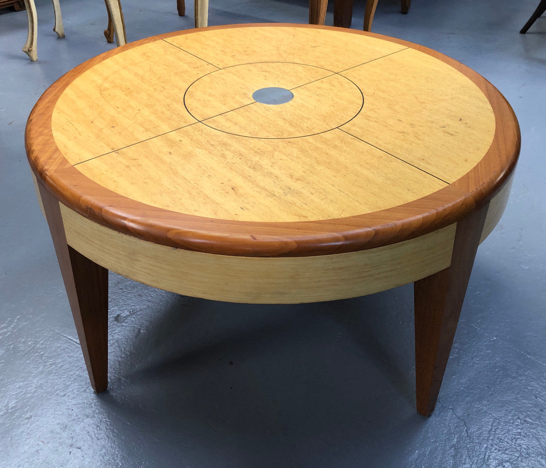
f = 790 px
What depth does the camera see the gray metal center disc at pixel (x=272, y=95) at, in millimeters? It's roughly 1536 millimeters from the lens.
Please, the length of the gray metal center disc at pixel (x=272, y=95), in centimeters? It comes to about 8.0 centimeters.
